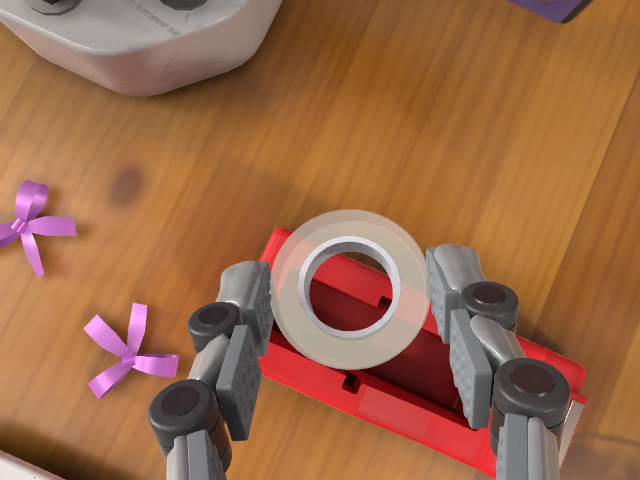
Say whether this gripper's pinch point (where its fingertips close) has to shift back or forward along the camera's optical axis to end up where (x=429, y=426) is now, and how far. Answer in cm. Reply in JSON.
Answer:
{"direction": "forward", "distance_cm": 6.1}

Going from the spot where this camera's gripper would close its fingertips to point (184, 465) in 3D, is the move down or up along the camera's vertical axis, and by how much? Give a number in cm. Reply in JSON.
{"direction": "down", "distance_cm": 2.1}

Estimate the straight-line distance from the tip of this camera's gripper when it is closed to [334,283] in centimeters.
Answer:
5.5

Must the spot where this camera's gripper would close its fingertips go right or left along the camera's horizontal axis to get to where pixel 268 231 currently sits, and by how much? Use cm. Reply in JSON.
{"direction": "left", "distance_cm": 3.4}

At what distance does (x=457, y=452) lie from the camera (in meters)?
0.190

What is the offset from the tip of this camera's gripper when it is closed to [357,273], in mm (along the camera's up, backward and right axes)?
(4, -56, 6)

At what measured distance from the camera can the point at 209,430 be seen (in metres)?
0.092

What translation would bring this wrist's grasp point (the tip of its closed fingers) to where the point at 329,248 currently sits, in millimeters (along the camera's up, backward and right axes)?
(15, -11, -5)

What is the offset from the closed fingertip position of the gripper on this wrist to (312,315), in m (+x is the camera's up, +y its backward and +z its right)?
(-0.004, -0.004, -0.010)

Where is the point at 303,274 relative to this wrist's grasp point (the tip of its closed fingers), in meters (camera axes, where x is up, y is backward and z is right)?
(0.007, -0.007, -0.013)

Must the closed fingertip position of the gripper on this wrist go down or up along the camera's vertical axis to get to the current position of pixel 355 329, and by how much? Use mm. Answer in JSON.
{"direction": "down", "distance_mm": 24}

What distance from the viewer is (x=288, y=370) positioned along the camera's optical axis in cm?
18.1

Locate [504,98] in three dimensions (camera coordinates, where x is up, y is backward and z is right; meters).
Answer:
(0.074, -0.248, 0.096)

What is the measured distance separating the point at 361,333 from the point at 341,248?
2.7 centimetres

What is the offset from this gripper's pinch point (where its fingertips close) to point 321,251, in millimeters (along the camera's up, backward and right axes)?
(14, -9, -8)

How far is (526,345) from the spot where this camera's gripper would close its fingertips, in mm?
105

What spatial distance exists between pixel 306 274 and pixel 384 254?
23mm

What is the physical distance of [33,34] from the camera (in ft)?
0.653

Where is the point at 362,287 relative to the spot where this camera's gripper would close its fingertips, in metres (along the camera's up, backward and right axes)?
(-0.001, -0.056, 0.008)

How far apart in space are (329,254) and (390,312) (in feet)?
0.089
